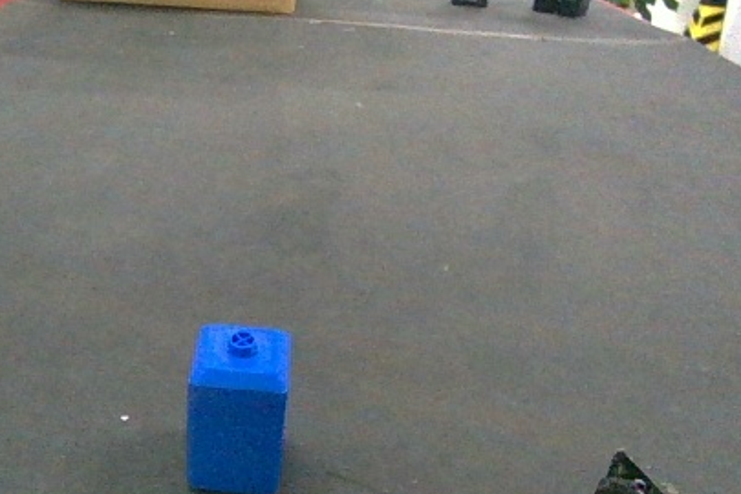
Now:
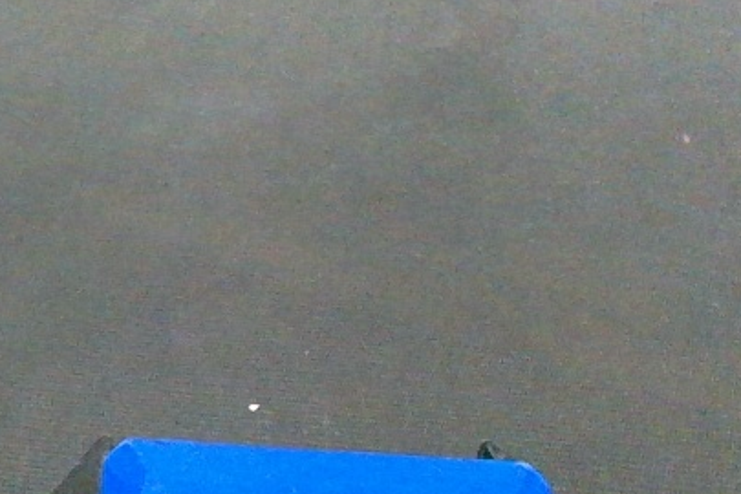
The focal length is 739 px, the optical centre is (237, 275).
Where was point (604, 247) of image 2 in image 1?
[386, 328]
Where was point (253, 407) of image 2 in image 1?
[124, 417]
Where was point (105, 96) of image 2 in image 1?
[16, 217]
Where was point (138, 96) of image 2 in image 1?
[43, 219]
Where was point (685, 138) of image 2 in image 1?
[445, 267]
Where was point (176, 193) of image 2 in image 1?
[71, 282]
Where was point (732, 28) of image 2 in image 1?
[482, 207]
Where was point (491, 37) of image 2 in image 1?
[317, 201]
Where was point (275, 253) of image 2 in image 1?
[147, 323]
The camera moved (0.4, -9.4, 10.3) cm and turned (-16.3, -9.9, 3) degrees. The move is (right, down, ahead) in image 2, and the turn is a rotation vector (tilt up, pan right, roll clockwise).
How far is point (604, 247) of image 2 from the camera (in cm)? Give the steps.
Same point in image 1: (386, 328)
Lens distortion: small
Without the rotation = (386, 328) rotated by (16.3, 9.9, -3) degrees = (528, 100)
Disparity in y = 100 − 247 = -147 px
Pixels from centre = 100 − 275 = -175 px
Depth = (focal length × move down − pixels from centre × move ahead) ÷ disparity = (739 × (-9.4) − (-175) × 10.3) ÷ (-147) = (-6946.6 − (-1802.5)) ÷ (-147) = -5144.1 ÷ (-147) = 35.0 cm
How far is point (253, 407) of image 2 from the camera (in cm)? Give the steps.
Same point in image 1: (124, 417)
Lens distortion: small
Without the rotation = (124, 417) rotated by (16.3, 9.9, -3) degrees = (256, 206)
Disparity in y = 206 − 407 = -201 px
Pixels from centre = 206 − 275 = -69 px
Depth = (focal length × move down − pixels from centre × move ahead) ÷ disparity = (739 × (-9.4) − (-69) × 10.3) ÷ (-201) = (-6946.6 − (-710.7)) ÷ (-201) = -6235.9 ÷ (-201) = 31.0 cm
